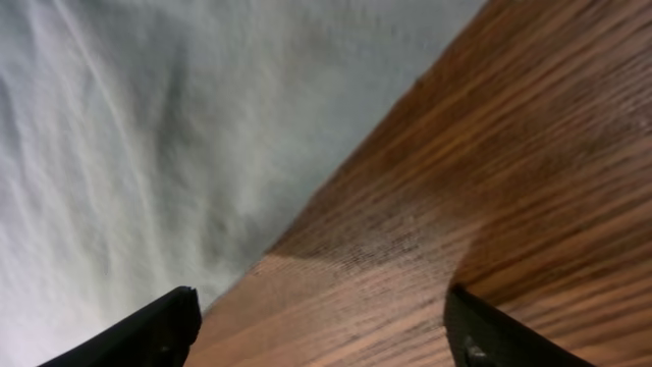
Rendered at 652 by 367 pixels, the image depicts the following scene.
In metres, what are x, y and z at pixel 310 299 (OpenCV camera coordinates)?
(-0.004, 0.039, 0.111)

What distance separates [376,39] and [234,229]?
7.0 centimetres

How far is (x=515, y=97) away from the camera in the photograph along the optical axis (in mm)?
69

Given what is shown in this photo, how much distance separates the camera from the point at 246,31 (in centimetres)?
7.8

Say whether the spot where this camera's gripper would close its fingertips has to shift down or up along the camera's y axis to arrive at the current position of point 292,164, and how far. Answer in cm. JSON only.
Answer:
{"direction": "up", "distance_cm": 4.0}

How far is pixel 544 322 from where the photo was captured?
8.9 centimetres

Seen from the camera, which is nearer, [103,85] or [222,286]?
[103,85]

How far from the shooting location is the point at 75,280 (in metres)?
0.15

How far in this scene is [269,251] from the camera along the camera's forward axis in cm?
10.7

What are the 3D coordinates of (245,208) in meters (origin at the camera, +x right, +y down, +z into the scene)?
(-0.024, 0.008, 0.101)

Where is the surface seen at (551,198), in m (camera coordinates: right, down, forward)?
(0.053, 0.004, 0.075)

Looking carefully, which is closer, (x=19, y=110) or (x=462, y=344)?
(x=462, y=344)

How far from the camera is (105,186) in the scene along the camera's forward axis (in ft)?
0.38

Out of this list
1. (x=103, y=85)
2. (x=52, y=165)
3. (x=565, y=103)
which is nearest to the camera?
(x=565, y=103)

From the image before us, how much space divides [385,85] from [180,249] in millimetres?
91

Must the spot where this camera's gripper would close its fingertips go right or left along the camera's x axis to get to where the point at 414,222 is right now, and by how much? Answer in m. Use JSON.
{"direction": "right", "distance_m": 0.024}

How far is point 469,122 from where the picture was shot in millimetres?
74

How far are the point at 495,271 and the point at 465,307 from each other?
0.01 m

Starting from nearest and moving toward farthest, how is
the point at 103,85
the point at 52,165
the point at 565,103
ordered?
the point at 565,103 → the point at 103,85 → the point at 52,165

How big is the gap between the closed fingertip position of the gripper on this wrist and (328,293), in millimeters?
13

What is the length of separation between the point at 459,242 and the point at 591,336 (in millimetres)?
43

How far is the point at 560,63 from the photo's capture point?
0.07m

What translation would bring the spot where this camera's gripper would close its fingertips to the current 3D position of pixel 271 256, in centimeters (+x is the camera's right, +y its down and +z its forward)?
(-1.7, -1.1, 1.3)

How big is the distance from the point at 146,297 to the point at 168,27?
10.9 centimetres

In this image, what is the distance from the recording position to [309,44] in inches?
3.01

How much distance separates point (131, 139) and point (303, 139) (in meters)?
0.06

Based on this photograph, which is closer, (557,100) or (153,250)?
(557,100)
